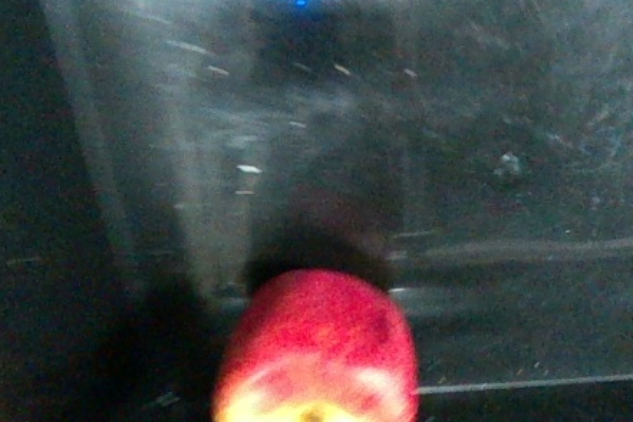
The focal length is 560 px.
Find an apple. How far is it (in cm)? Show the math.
Location: (316, 381)
Edges: (225, 356), (417, 410)
Size in the image = sqrt((417 - 225)^2 + (410 - 356)^2) = 199 px
Actual size ≈ 6.9 cm
Depth = focal length * actual size / size in the image = 560 * 6.9 / 199 = 19.4 cm
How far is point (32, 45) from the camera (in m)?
0.16
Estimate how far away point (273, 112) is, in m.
0.19
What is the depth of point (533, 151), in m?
0.20
